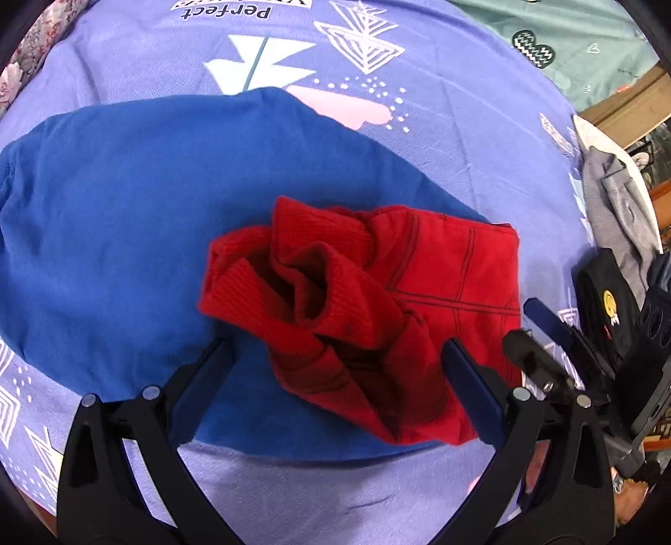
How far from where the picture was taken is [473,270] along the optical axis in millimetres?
149

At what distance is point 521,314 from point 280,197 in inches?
8.96

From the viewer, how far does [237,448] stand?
0.308 feet

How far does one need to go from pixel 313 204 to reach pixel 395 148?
0.309 feet

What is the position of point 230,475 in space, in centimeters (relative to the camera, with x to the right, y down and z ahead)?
(-5.5, 10.9, 9.3)

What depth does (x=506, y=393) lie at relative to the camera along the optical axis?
2.58 inches

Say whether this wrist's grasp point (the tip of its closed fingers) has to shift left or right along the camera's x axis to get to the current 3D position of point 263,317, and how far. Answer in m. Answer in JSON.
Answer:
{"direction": "left", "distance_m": 0.024}

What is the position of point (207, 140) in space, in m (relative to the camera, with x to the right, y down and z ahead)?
(-0.076, -0.075, 0.127)

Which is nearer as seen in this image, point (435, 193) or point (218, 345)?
point (218, 345)

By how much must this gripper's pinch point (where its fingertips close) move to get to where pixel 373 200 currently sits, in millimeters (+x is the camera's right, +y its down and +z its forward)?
(23, -75, 22)

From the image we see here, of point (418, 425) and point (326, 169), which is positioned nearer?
point (418, 425)

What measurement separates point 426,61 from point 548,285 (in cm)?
30.1

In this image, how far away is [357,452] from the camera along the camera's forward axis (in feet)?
0.359

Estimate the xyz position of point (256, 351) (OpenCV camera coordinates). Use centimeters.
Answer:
(-3.7, 3.9, 11.2)

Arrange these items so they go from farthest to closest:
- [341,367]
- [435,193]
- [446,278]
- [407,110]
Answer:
[407,110]
[435,193]
[446,278]
[341,367]

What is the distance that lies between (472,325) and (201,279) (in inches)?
6.42

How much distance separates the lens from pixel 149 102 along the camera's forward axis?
0.106 m

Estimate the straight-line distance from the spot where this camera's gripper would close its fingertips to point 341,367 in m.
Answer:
0.040

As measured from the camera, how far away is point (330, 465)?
0.358ft

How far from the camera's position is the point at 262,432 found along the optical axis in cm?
10.0

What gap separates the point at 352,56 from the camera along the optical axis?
0.196 m

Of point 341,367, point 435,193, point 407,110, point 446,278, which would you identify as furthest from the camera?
point 407,110

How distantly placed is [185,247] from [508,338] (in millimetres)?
177

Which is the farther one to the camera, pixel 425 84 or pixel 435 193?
pixel 425 84

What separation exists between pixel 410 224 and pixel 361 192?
0.129ft

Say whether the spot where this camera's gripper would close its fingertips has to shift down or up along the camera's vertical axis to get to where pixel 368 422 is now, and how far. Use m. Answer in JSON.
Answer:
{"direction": "down", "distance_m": 0.032}

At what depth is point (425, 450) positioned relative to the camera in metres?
0.127
